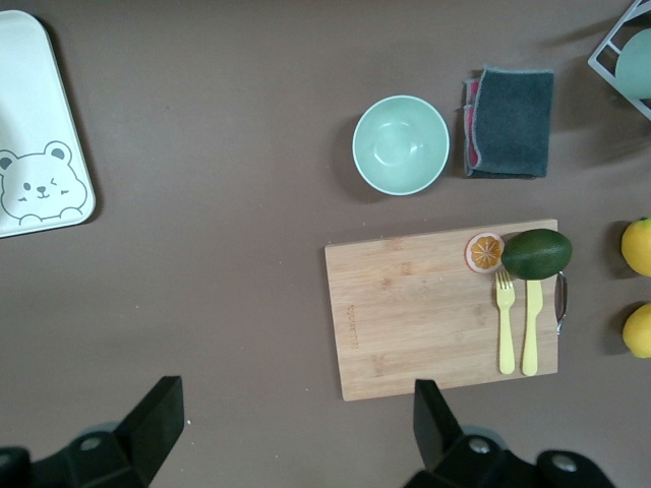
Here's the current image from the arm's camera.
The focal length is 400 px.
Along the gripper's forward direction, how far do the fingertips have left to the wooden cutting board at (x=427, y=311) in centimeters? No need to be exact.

approx. 39 cm

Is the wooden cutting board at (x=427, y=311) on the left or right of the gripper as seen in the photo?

right

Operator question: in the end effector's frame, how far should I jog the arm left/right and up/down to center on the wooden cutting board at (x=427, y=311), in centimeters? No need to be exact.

16 cm right, then 8 cm down

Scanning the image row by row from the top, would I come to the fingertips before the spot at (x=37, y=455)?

yes

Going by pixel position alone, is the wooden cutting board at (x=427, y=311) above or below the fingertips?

above

